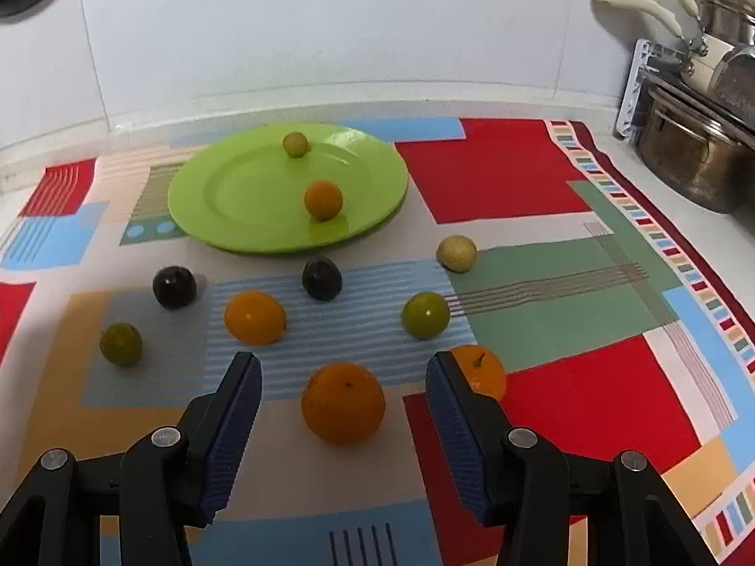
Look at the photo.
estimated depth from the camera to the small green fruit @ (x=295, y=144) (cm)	39.4
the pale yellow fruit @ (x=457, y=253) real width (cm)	2.9
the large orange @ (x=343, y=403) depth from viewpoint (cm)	17.1
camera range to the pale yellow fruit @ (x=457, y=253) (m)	0.268
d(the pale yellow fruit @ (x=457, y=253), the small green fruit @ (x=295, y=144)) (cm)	21.0
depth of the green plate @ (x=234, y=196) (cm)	35.1
